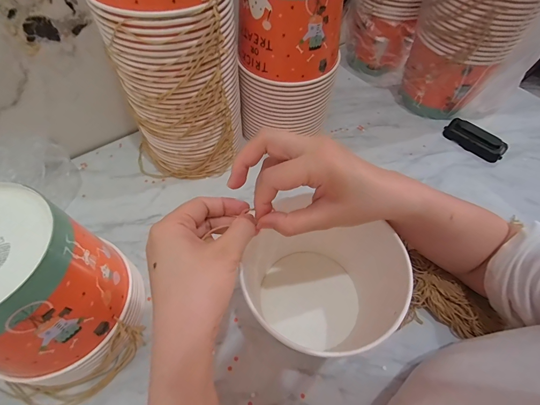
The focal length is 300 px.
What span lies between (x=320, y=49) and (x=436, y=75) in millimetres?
263

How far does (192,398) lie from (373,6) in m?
0.669

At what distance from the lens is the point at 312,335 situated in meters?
0.370

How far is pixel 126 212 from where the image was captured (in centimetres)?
47.5

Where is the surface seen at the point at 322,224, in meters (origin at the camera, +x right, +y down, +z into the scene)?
(0.044, 0.018, 0.252)

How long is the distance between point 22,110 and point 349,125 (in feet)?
1.763

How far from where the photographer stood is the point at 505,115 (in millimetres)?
622

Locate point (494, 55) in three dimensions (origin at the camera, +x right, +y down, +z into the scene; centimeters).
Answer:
(36.3, -23.7, 48.7)

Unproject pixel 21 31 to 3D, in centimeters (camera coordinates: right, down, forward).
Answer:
(-31.0, -21.4, 37.7)

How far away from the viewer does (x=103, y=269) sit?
30.9cm

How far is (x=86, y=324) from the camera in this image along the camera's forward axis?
0.292 m

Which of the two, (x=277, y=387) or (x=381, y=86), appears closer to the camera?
(x=277, y=387)

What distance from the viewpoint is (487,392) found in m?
0.247

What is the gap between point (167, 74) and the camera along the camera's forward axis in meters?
0.358

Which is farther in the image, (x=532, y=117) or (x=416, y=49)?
(x=532, y=117)

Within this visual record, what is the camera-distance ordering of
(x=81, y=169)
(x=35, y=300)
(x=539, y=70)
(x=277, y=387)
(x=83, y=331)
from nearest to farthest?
(x=35, y=300), (x=83, y=331), (x=277, y=387), (x=81, y=169), (x=539, y=70)

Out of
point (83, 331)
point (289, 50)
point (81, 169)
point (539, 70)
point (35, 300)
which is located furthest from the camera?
point (539, 70)

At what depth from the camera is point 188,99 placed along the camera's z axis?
392 mm

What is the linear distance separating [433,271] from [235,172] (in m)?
0.310

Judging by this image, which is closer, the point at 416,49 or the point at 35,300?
the point at 35,300

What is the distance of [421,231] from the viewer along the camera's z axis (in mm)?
319

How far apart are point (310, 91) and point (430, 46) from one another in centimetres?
24.2

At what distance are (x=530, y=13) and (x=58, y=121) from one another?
2.376ft
